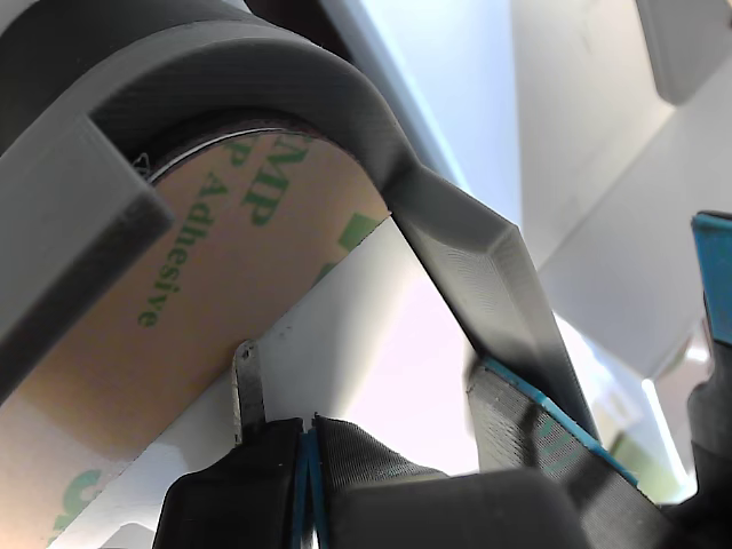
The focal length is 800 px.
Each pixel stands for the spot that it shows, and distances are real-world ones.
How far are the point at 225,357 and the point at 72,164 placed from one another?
41mm

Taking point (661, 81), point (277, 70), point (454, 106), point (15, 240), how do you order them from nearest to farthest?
point (15, 240) < point (277, 70) < point (454, 106) < point (661, 81)

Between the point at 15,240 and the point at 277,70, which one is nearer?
the point at 15,240

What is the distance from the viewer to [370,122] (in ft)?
0.373

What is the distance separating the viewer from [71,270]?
0.072m

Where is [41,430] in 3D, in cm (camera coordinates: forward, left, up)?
(9.6, 4.5, -1.9)

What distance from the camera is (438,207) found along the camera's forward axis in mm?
119

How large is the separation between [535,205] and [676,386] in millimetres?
111

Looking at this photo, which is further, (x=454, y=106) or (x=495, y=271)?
(x=454, y=106)

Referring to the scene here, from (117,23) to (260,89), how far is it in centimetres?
2.7

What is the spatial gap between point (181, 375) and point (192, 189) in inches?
1.15

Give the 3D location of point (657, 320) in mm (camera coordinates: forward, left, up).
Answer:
(311, -116, -12)

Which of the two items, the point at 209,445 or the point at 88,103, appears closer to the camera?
the point at 88,103

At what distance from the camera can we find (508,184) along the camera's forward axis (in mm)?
299

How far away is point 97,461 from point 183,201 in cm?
4.2

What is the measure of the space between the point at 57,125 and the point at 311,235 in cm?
4.0

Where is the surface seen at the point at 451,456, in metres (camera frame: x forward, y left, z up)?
(0.168, -0.016, -0.035)

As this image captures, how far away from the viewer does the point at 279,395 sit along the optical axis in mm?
124

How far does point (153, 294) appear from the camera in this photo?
9.7 centimetres

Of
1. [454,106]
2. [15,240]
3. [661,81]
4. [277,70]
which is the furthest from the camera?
[661,81]

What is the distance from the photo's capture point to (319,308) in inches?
4.70

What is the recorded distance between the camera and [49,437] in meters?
0.097

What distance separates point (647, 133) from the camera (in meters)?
0.341
